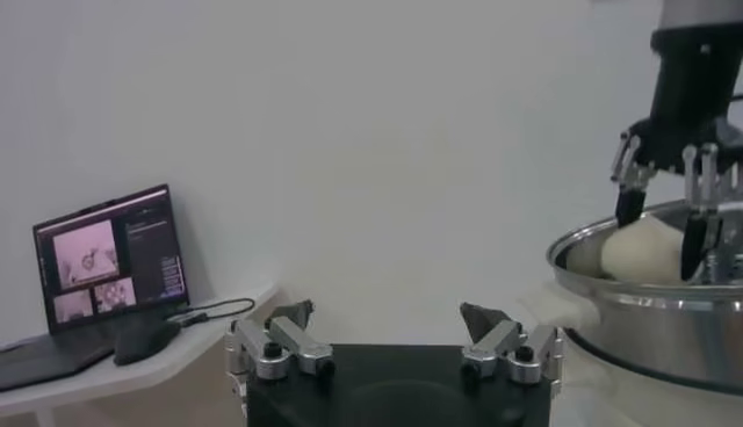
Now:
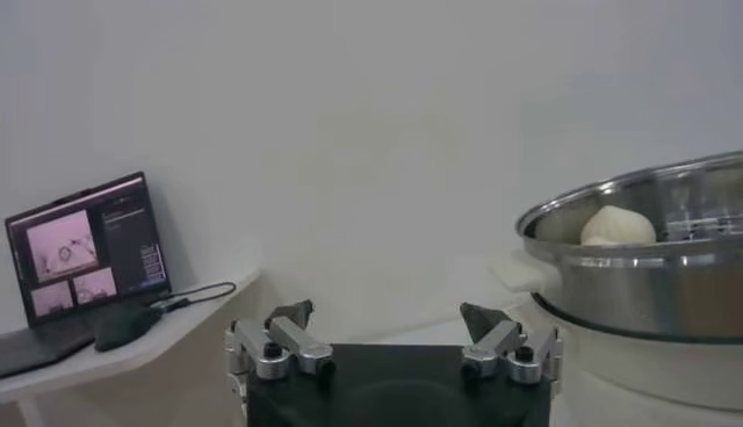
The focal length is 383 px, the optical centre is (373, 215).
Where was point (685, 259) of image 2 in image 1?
[737, 304]
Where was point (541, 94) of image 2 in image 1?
[568, 118]
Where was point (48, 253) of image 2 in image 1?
[72, 261]
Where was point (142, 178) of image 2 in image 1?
[166, 190]
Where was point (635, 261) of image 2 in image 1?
[680, 303]
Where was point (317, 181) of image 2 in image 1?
[338, 199]
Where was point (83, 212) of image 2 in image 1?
[107, 222]
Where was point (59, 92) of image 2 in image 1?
[92, 105]
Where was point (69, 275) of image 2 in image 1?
[90, 283]
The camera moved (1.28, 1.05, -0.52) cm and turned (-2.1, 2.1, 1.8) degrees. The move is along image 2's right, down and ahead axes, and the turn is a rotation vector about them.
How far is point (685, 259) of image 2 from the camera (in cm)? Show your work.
Same point in image 1: (737, 304)
Lens distortion: small
With the camera's turn undone = (737, 304) rotated by (2.1, -2.1, -1.8) degrees = (711, 276)
Shift in x = 711 - 685 = 26 px
Pixels from centre = 711 - 373 = 338 px
Depth = (focal length × move right - pixels from centre × move ahead) / shift = (383 × 1.28 - 338 × (-0.52)) / 26 = (490.24 - (-175.76)) / 26 = 666 / 26 = 25.6 cm
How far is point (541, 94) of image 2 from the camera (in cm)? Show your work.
Same point in image 1: (568, 118)
Lens distortion: small
With the camera's turn undone = (568, 118) rotated by (2.1, -2.1, -1.8) degrees = (549, 99)
Shift in x = 549 - 541 = 8 px, too small to triangulate
Depth ≈ 67.6 cm
